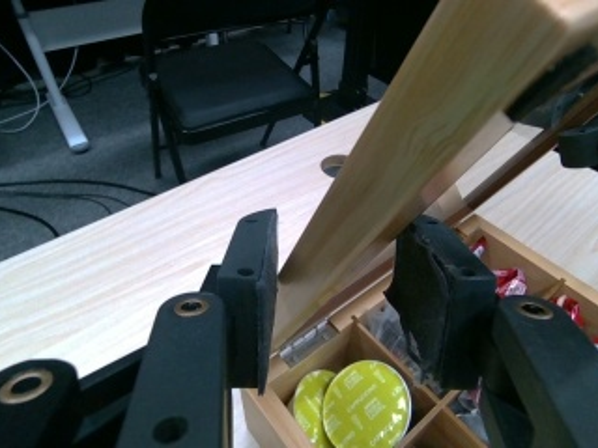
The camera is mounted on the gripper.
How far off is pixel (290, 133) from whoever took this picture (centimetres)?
Its depth is about 164.8 centimetres.
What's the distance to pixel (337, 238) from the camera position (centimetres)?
8.7 centimetres from the camera.
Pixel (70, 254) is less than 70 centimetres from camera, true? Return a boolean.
True
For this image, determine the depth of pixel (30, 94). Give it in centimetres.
Close to 184.4 centimetres.
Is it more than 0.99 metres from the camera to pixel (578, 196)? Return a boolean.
False
